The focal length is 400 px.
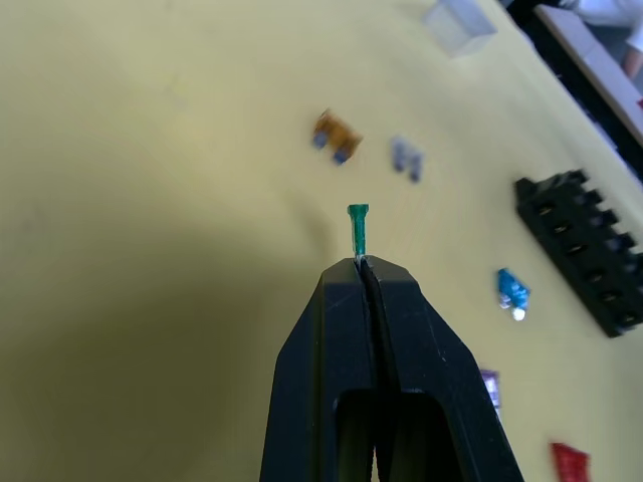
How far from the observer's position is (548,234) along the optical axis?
24.0cm

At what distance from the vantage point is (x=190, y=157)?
119 millimetres

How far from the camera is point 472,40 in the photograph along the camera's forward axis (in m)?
0.325

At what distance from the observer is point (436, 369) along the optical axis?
60mm

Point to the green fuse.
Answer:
(359, 229)

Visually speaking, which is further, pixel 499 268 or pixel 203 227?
pixel 499 268

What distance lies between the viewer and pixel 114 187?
10.2 centimetres

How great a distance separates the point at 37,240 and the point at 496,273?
18.5 cm

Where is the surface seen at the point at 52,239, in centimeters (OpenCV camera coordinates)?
(-6.1, 0.0, 8.9)

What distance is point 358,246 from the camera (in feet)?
0.401

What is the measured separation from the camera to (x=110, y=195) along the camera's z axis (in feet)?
0.329

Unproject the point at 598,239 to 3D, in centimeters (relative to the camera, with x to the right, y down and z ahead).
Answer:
(16.0, 0.1, 23.0)

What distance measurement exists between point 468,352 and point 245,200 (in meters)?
0.080

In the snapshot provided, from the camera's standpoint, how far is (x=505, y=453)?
53mm

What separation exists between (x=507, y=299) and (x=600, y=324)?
10.1cm

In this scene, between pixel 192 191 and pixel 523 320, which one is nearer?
pixel 192 191

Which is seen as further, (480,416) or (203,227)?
(203,227)
